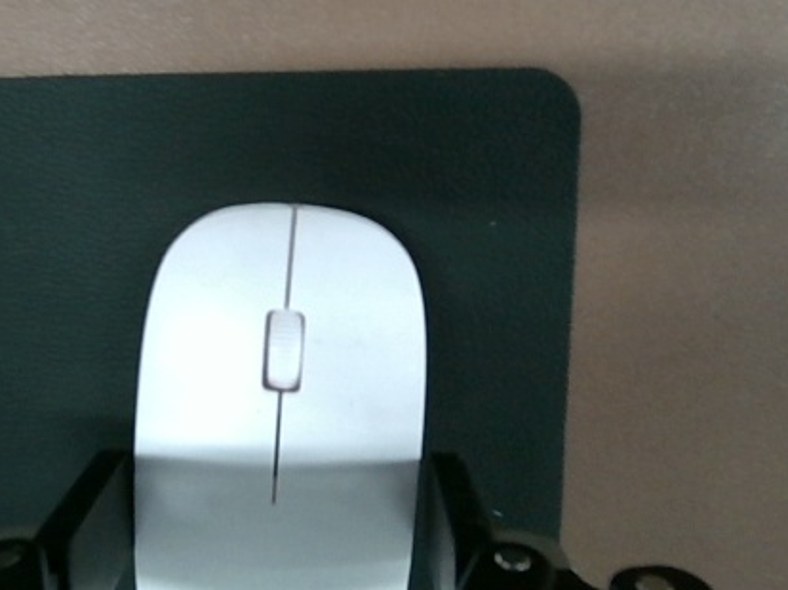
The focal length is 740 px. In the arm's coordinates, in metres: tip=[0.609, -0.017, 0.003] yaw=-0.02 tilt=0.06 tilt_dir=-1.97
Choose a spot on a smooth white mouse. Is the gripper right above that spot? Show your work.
Smooth white mouse: pixel (286, 337)
Where the gripper would land: (277, 511)
Error right in the image ≈ 0.004 m
Error up in the image ≈ 0.043 m
Image right, in the arm's axes = (cos(yaw), sin(yaw)) = (cos(-0.02), sin(-0.02)) = (1.000, -0.020)
Image up, in the arm's axes = (-sin(yaw), cos(yaw)) = (0.020, 1.000)
Move = error right × image right + error up × image up = 0.004 × (1.000, -0.020) + 0.043 × (0.020, 1.000) = (0.005, 0.043) m
New position = tip + move = (0.609, -0.017) + (0.005, 0.043) = (0.614, 0.026) m
Length of the move = √(0.005² + 0.043²) = 0.043 m
Lined up (within 0.02 m)? 0.043 ≥ 0.02, so no
